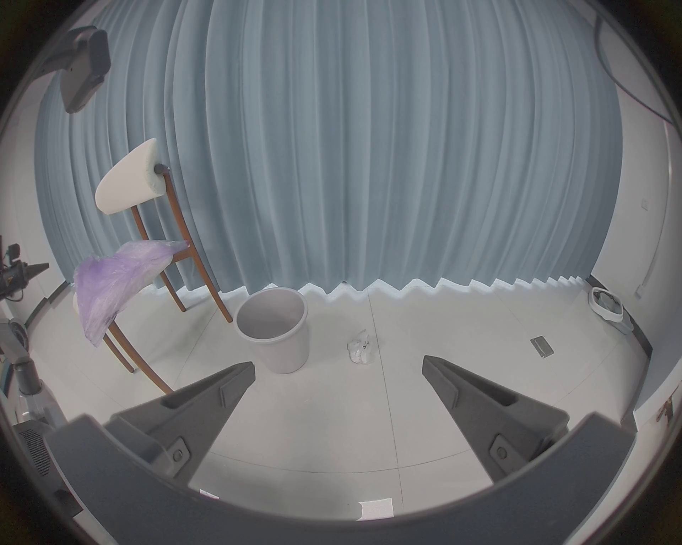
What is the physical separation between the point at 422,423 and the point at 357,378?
25.3 cm

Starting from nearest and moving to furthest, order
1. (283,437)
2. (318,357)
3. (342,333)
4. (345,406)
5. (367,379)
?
(283,437) → (345,406) → (367,379) → (318,357) → (342,333)

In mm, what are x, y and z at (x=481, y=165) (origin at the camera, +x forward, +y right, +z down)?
(581, 600, -460)

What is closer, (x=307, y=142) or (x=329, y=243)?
(x=307, y=142)

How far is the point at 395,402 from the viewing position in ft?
1.587

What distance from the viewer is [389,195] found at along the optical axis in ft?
2.374

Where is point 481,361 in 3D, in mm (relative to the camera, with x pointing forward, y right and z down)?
(557, 555, 341)

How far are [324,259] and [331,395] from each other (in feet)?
1.726

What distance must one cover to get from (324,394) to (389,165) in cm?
86.5

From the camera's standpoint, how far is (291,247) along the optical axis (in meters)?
0.806

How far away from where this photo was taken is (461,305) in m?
0.816

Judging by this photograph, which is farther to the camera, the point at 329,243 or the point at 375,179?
the point at 329,243

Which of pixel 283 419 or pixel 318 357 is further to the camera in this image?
pixel 318 357

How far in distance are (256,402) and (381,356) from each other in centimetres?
45.6

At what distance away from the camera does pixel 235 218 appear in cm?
69.5

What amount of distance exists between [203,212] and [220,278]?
1.173 feet

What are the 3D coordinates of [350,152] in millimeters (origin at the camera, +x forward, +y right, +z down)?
(602, 41, -451)

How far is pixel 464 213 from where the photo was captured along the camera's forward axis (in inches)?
28.52

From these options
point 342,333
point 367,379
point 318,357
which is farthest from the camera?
point 342,333

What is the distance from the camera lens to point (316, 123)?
501mm

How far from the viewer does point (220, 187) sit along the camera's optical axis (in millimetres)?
594

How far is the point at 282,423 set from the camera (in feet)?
1.406

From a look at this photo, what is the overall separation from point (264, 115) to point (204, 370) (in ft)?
3.134
